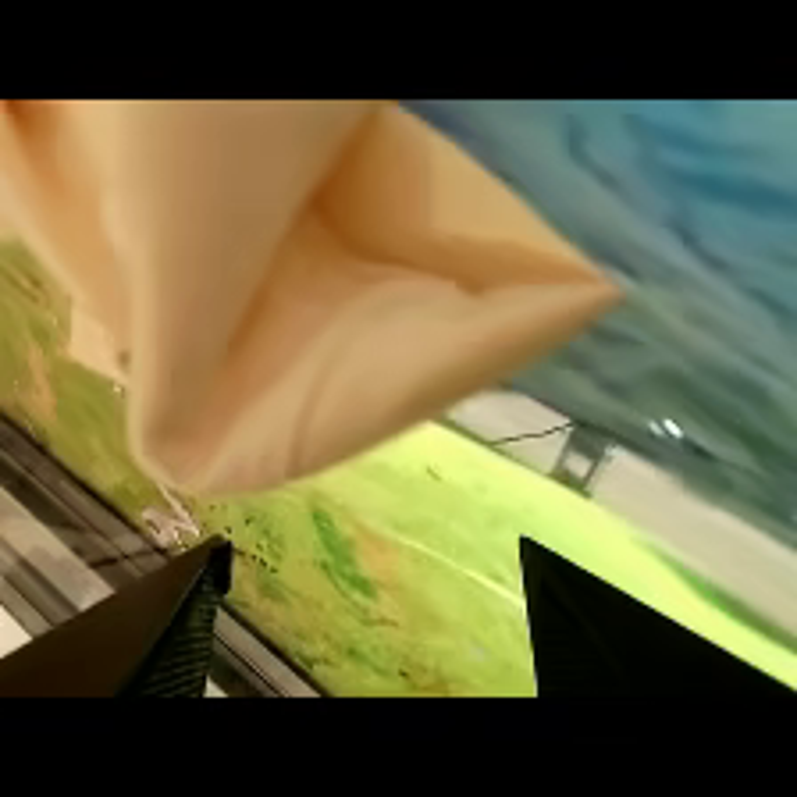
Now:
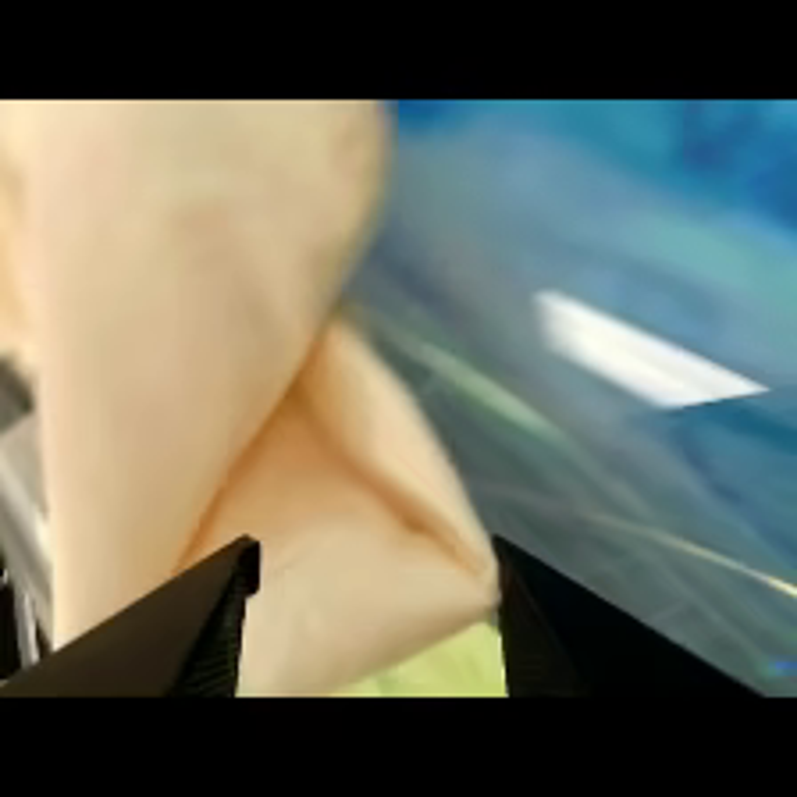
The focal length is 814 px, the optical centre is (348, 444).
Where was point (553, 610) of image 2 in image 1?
on the gripper
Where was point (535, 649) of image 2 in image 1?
on the gripper
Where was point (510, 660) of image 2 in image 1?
on the gripper
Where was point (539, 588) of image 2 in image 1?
on the gripper
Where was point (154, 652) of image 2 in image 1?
on the gripper
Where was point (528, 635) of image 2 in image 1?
on the gripper
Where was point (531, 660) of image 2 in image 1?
on the gripper
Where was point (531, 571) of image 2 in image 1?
on the gripper
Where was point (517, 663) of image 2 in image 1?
on the gripper
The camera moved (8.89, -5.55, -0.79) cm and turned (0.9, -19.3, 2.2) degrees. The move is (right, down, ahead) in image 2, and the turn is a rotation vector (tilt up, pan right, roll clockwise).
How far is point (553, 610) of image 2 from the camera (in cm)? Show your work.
Same point in image 1: it moves with the camera, so can't triangulate
Depth ≈ 12.9 cm
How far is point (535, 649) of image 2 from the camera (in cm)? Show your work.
Same point in image 1: it moves with the camera, so can't triangulate
Depth ≈ 13.4 cm
